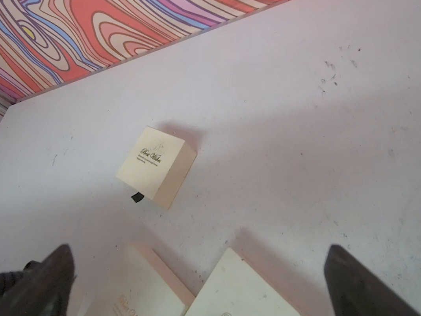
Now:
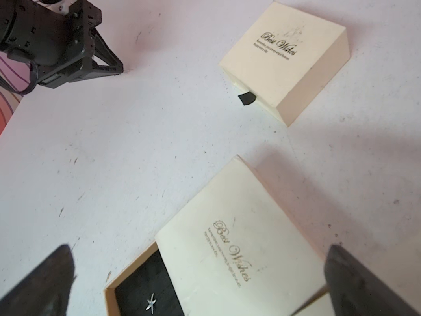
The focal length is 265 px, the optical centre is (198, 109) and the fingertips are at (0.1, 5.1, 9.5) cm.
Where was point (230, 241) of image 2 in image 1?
[129, 307]
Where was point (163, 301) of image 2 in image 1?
out of view
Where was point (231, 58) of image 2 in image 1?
[123, 171]
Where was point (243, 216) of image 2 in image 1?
[136, 286]
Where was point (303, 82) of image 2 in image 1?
[167, 179]
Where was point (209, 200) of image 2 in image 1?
[114, 282]
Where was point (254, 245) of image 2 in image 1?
[144, 303]
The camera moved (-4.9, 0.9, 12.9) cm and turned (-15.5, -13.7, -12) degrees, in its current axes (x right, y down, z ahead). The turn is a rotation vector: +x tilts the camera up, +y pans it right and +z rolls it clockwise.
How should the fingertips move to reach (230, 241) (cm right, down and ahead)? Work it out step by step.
Same point in image 1: (129, 307)
Lens distortion: small
With the camera's turn undone = (129, 307) rotated by (15.5, 13.7, 12) degrees = (173, 198)
Parallax in x = 173 - 230 = -57 px
Pixels from centre = 173 - 198 = -25 px
Depth = (focal length · move right - pixels from centre · move ahead) / parallax = (265 · (-4.9) - (-25) · 12.9) / (-57) = (-1298.5 - (-322.5)) / (-57) = -976 / (-57) = 17.1 cm
Right of the camera ≈ 2.1 cm
Down from the camera ≈ 8.0 cm
From the fingertips = (right, down, depth) - fingertips = (2.1, 8.0, 17.1) - (0.1, 5.1, 9.5) = (2.0, 2.9, 7.6) cm
Between the fingers? no
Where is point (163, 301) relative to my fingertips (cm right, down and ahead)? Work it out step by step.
Same point in image 1: out of view, so can't triangulate
Depth by eye ≈ 20.6 cm
Right of the camera ≈ -2.7 cm
Down from the camera ≈ 14.0 cm
From the fingertips = (right, down, depth) - fingertips = (-2.7, 14.0, 20.6) - (0.1, 5.1, 9.5) = (-2.8, 8.9, 11.1) cm
Between the fingers? no
